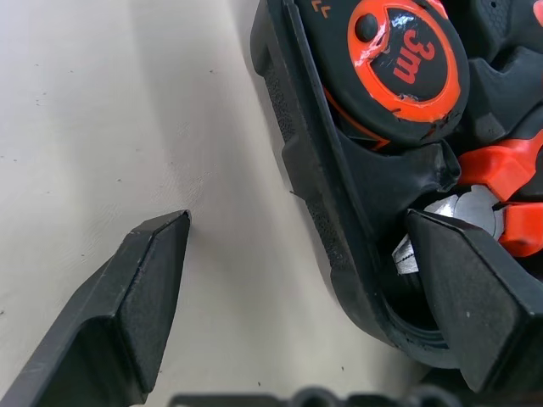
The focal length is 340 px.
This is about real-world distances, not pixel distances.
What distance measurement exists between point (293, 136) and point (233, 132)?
0.022 meters

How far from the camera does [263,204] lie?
0.378ft

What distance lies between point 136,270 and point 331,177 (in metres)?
0.056

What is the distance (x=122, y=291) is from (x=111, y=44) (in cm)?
8.3

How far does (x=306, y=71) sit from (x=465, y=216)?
7.4cm

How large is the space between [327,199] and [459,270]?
0.038 meters

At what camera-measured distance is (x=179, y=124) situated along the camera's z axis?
10.9 cm

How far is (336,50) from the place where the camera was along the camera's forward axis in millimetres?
97

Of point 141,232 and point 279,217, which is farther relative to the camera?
point 279,217

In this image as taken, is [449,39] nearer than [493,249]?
No

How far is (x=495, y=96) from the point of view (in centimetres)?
12.1

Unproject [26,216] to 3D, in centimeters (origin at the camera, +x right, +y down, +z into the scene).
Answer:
(-6.7, 0.3, 9.0)

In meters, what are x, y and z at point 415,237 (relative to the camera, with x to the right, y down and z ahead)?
(0.041, 0.010, 0.096)

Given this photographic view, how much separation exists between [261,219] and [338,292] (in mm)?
35

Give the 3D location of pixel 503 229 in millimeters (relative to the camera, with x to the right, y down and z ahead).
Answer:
(85, 9, 122)

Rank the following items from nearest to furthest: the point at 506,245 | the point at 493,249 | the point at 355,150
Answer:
the point at 493,249 < the point at 355,150 < the point at 506,245

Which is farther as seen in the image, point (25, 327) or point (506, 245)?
point (506, 245)

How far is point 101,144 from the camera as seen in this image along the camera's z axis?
0.100 metres

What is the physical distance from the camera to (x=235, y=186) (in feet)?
0.370

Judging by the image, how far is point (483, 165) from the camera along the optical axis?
12.0 cm

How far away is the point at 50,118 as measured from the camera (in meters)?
0.097

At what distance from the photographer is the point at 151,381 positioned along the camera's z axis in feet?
0.233

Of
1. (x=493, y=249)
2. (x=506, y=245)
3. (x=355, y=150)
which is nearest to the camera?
(x=493, y=249)
